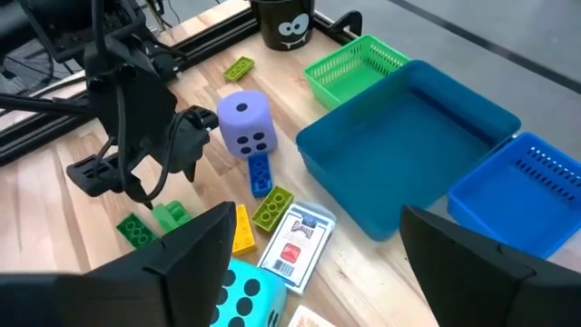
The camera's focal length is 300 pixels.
Suppose a hand presses on the camera-view left side of the cyan dotted die seen at (252, 292) and shoves it sideways; will the cyan dotted die seen at (252, 292) go away from the gripper or toward the gripper?
Answer: toward the gripper
Which edge of the image, right or left, is the purple die seen at (247, 126) closer to than the gripper is?
Answer: left
Would pushing the purple die seen at (247, 126) toward the gripper mean moving it rightward in the camera's view?
Answer: yes
If the gripper moves left in the camera's view, relative to the cyan dotted die seen at (252, 292) is it heading away from it or toward it?
Answer: toward it
